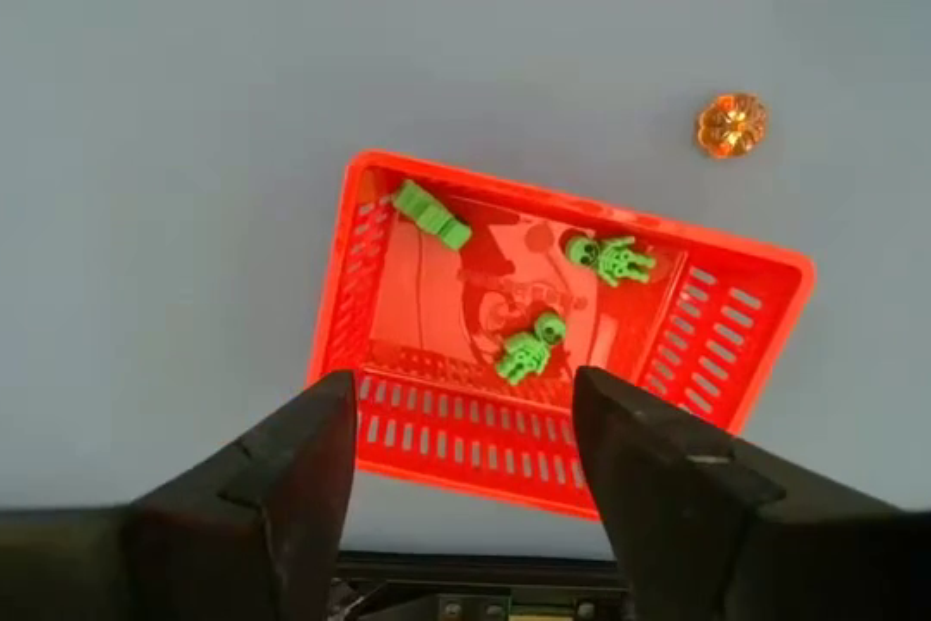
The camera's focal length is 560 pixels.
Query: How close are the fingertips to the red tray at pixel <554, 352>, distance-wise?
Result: Around 14.1 centimeters
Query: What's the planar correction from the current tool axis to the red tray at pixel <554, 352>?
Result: Right 5.1 centimeters, then down 4.7 centimeters
